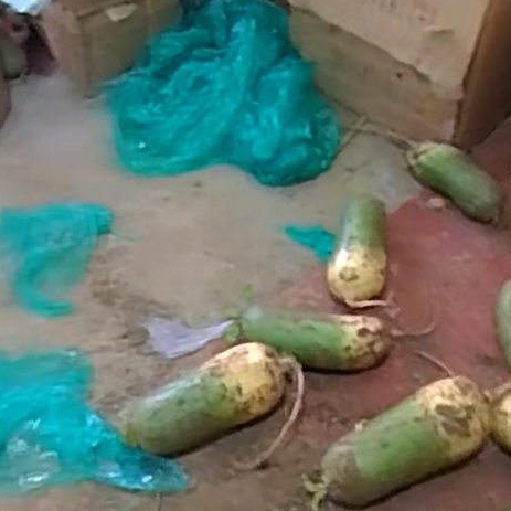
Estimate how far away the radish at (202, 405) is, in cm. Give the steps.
Edges: (127, 442), (283, 357)
Actual size ~ 18.6 cm
Size in pixels = sqrt((283 - 127)**2 + (442 - 357)**2) = 178 px
Focal length ~ 770 px
Depth = focal length * actual size / size in pixels = 770 * 18.6 / 178 = 80.5 cm
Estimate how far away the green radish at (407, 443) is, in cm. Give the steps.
Edges: (311, 500), (489, 402)
Actual size ~ 20.2 cm
Size in pixels = sqrt((489 - 311)**2 + (500 - 402)**2) = 203 px
Depth = focal length * actual size / size in pixels = 770 * 20.2 / 203 = 76.6 cm
